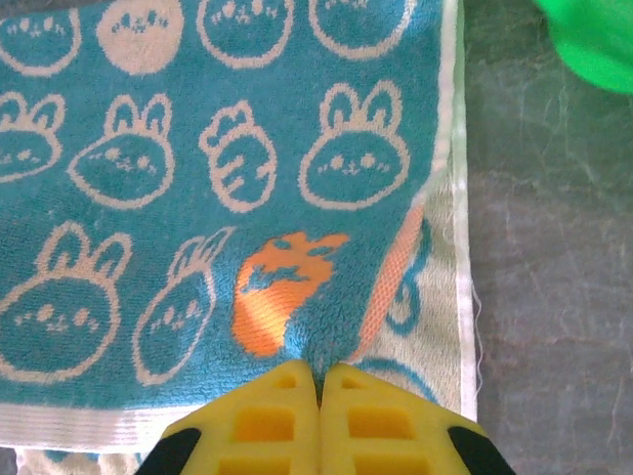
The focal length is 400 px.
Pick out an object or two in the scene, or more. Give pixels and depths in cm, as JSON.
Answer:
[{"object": "bunny towel", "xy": [196, 143], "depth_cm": 19.7}]

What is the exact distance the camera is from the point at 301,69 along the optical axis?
0.186 metres

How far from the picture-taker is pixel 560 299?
0.165 metres

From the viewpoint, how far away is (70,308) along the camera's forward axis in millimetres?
169

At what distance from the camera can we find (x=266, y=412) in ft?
0.236

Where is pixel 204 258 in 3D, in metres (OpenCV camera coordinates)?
(-0.044, 0.008, 0.159)

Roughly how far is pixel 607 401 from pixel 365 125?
0.499 ft

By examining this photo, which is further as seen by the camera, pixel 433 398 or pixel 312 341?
pixel 433 398

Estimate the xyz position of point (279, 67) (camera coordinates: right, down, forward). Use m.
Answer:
(-0.018, -0.081, 0.189)

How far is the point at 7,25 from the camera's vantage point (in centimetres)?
22.2

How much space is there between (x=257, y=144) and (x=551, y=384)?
0.545 ft

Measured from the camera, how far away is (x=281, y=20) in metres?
0.186

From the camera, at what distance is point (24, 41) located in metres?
0.220

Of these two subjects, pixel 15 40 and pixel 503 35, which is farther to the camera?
pixel 15 40

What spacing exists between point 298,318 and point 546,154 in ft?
0.440

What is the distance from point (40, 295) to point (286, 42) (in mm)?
158

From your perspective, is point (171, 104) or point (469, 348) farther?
point (171, 104)

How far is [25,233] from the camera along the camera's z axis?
0.621 feet
